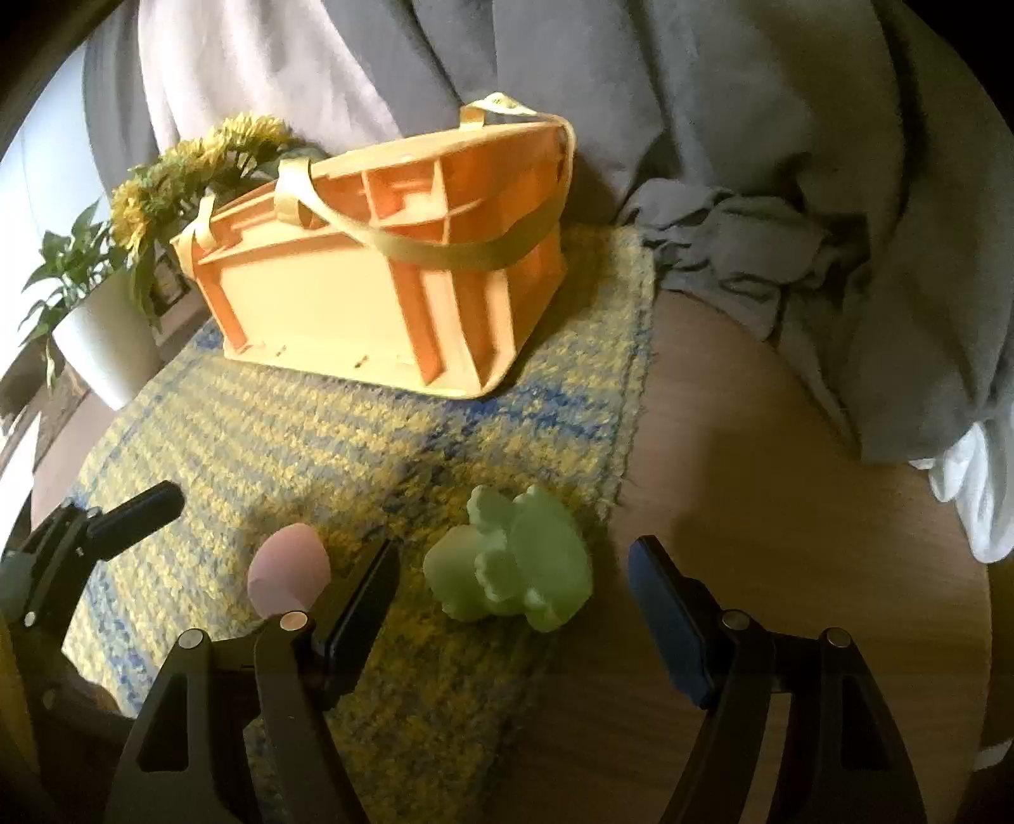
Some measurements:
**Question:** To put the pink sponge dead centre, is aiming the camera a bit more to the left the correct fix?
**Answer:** Yes

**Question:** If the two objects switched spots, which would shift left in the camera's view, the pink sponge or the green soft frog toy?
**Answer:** The green soft frog toy

